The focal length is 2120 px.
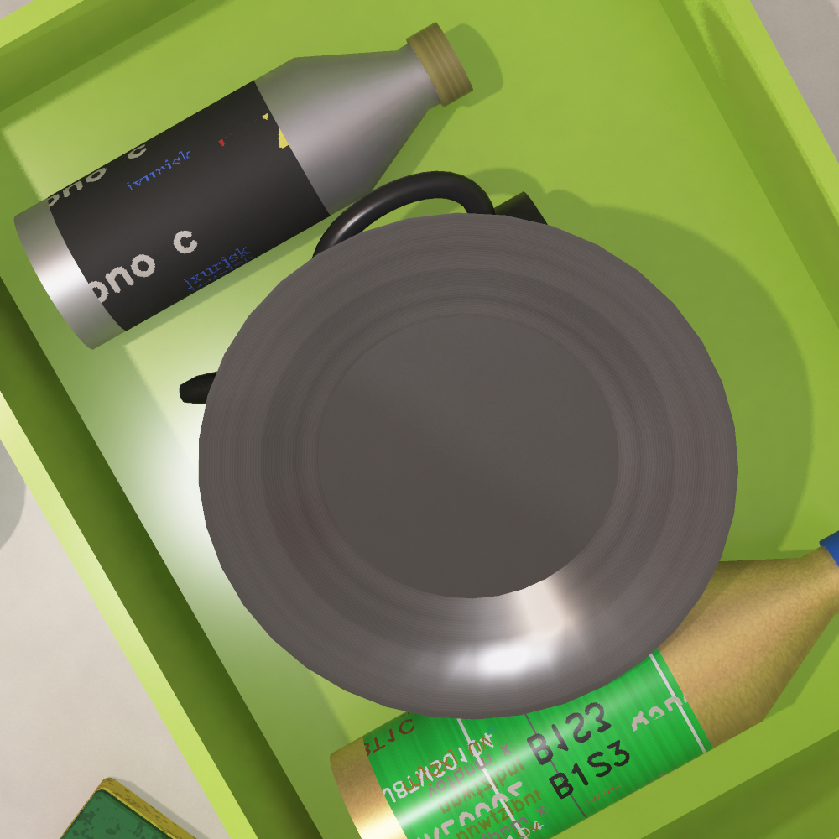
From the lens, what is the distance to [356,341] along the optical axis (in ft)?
2.481

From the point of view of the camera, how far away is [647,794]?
2.837ft

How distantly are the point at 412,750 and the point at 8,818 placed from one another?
182 mm

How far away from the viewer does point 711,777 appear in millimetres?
864

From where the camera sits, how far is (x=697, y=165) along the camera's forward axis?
0.847 metres

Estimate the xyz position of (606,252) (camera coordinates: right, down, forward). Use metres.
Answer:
(0.064, -0.057, 0.726)

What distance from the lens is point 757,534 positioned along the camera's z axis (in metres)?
0.857

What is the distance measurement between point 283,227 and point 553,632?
183 mm

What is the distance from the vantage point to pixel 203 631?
85.9cm

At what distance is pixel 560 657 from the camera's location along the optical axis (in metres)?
0.783

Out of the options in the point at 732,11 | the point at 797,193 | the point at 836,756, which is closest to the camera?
the point at 732,11

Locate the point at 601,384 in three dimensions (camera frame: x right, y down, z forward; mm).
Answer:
(65, -12, 759)

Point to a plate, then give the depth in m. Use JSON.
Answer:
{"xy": [467, 466], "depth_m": 0.772}

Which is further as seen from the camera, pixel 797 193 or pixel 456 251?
pixel 797 193

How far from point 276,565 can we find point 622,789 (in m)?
0.159

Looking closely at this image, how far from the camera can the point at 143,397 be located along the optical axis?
2.799ft

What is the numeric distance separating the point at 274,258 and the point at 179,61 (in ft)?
0.285

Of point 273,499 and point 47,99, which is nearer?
point 273,499
